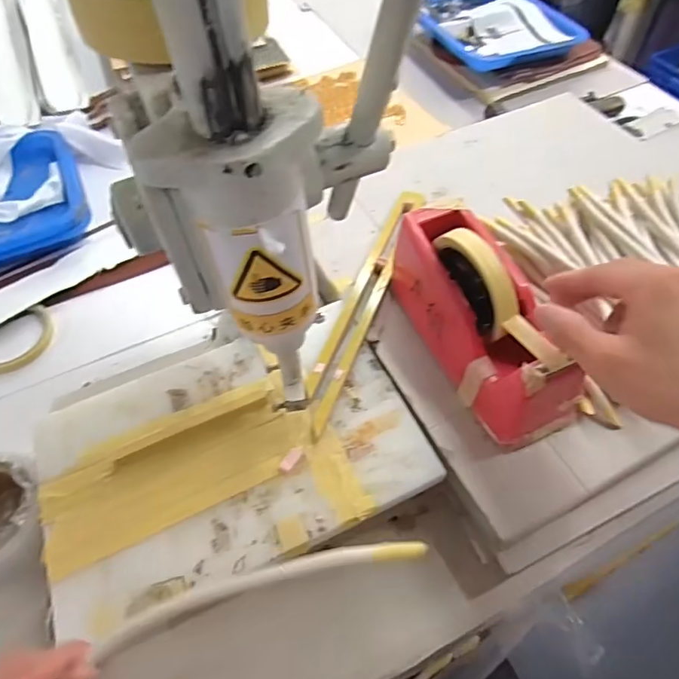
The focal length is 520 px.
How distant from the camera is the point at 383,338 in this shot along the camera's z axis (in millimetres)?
486

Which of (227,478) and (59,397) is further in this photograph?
(59,397)

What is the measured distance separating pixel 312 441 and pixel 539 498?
18.3 centimetres

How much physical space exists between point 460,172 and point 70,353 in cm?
49.5

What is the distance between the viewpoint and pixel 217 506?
40.6 centimetres

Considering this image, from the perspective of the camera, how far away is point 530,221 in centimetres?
49.7

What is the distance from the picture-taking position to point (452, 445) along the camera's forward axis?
1.374 feet

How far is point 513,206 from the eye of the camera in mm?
508

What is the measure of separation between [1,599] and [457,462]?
37.5 cm

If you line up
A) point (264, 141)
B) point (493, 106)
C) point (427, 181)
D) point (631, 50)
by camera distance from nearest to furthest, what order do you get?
point (264, 141), point (427, 181), point (493, 106), point (631, 50)

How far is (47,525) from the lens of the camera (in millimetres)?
400

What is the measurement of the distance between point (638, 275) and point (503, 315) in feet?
0.374

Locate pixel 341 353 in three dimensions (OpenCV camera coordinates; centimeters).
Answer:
(0.2, 1.2, 47.4)

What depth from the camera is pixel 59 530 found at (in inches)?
15.64

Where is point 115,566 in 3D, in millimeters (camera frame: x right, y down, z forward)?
(-162, 165, 384)

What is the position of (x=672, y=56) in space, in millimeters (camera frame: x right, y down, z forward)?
(1179, -1002, 1783)

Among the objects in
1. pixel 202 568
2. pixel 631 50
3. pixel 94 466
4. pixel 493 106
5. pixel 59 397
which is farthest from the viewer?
pixel 631 50

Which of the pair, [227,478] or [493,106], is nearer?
[227,478]

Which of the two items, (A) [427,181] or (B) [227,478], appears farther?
(A) [427,181]

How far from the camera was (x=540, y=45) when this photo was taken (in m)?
0.767

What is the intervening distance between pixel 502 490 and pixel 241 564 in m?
0.204

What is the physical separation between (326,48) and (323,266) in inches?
21.17

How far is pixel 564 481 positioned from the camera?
1.314ft
